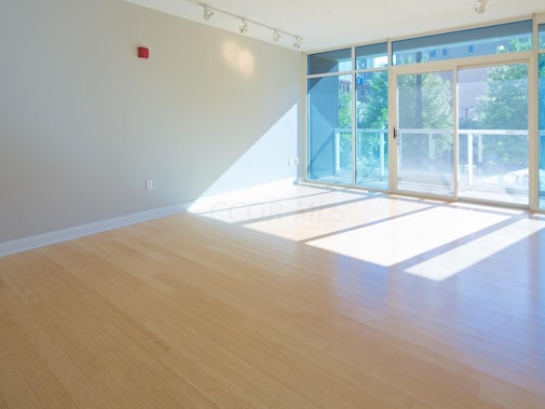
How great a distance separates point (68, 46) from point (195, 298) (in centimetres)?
316

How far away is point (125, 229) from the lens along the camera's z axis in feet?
15.3

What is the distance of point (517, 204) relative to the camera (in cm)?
527

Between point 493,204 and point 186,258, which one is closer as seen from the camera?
point 186,258

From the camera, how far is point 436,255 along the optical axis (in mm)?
3532

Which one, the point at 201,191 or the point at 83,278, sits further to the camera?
the point at 201,191

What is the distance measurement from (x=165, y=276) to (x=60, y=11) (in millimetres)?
3031

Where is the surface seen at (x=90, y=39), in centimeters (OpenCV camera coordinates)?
(-201, -182, 432)

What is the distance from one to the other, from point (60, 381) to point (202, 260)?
1751 millimetres

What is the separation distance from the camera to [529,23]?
16.4 feet

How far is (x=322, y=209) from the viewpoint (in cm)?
550

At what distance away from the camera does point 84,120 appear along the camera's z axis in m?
4.36

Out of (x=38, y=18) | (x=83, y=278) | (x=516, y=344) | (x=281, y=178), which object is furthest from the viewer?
(x=281, y=178)

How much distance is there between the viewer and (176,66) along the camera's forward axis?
5.24 metres

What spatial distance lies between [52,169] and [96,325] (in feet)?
7.82

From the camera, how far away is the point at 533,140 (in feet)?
16.4

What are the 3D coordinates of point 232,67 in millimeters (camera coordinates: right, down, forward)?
(-619, -2125, 6045)

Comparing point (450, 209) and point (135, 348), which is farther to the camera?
point (450, 209)

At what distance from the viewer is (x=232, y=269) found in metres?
3.31

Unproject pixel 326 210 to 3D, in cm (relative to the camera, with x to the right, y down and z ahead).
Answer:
(76, 9, 543)

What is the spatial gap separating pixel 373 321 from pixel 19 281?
9.20 ft

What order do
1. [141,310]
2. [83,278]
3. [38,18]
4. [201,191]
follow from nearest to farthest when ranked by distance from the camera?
[141,310]
[83,278]
[38,18]
[201,191]

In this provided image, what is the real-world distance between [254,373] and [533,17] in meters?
5.56
